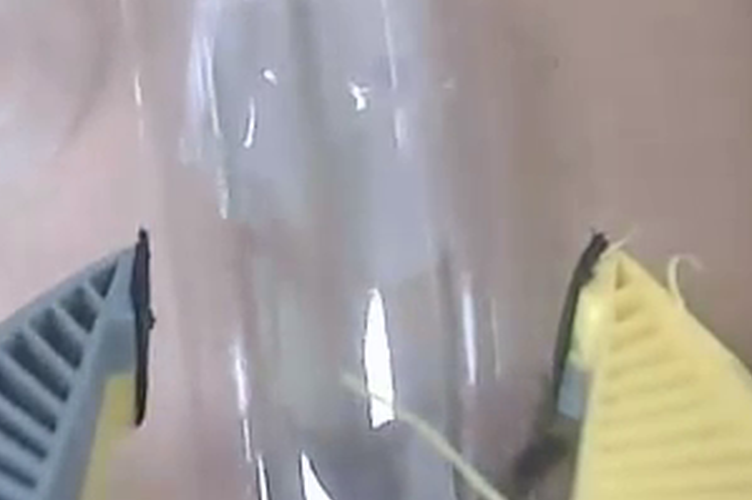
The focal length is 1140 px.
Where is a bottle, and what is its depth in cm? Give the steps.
Pixel: (287, 1)
Edges: (165, 231), (460, 192)
Size in the image = sqrt((460 - 165)^2 + (231 - 192)^2) = 298 px
Real size ≈ 4.1 cm
Depth = focal length * real size / size in the image = 1140 * 4.1 / 298 = 15.7 cm
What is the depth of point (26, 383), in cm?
10.6
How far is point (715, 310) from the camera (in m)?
0.157
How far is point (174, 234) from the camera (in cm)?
16.1
